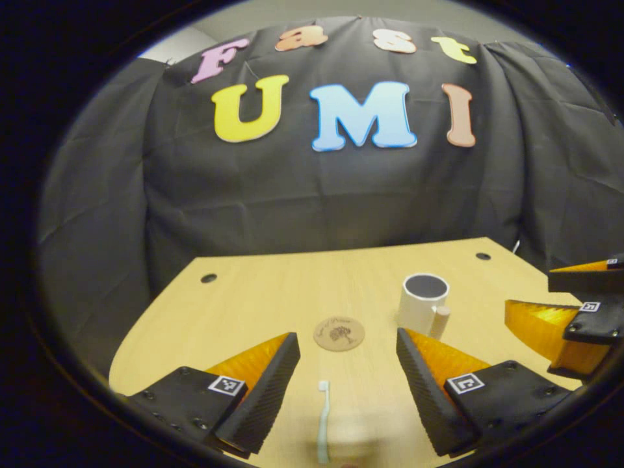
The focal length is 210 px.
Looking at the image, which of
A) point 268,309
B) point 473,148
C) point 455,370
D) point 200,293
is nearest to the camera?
point 455,370

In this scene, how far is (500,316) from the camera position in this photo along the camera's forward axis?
273mm

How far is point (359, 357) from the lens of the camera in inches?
11.55

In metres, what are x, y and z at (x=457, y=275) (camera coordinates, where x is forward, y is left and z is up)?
(0.460, -0.395, -0.133)

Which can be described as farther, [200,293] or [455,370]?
[200,293]

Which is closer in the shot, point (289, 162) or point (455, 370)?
point (455, 370)

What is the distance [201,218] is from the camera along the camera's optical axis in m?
0.882

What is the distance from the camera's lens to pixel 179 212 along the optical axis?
88.7 centimetres

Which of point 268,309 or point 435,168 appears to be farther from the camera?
point 435,168

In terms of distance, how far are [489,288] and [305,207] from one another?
71.4 centimetres

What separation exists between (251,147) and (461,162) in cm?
88.8

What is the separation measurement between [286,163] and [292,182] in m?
0.091

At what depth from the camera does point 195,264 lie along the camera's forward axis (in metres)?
0.700

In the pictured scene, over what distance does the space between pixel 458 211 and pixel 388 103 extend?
0.610 metres

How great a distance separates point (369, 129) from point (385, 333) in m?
0.774

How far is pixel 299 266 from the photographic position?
2.116 ft

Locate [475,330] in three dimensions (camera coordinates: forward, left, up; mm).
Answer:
(270, -310, -219)

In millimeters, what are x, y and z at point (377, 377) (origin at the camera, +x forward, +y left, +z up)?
(244, -91, -260)

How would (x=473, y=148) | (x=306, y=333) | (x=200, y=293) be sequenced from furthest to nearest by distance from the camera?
(x=473, y=148)
(x=200, y=293)
(x=306, y=333)

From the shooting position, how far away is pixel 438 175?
0.706m

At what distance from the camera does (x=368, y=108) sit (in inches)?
25.83

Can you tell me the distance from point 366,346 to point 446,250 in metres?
0.516

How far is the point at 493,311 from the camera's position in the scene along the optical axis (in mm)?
294
